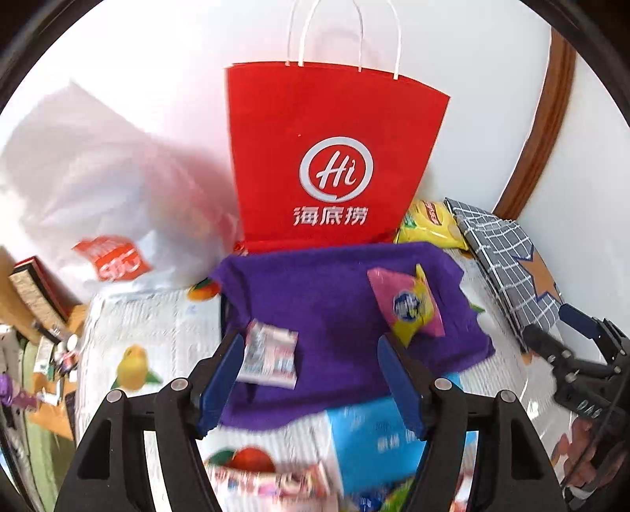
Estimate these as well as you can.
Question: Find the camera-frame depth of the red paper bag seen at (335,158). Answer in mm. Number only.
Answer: 235

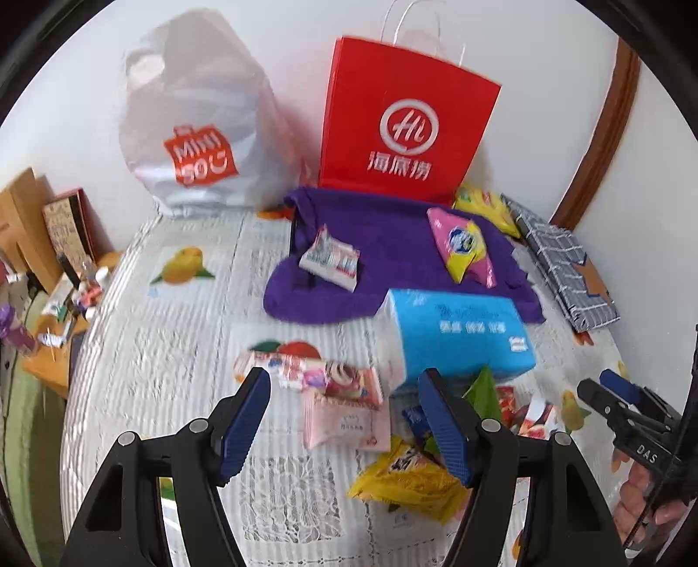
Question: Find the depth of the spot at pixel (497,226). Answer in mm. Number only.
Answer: 448

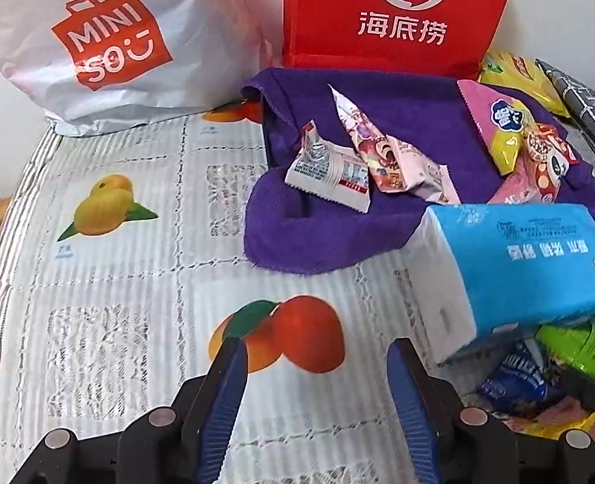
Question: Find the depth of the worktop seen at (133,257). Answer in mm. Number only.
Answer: 245

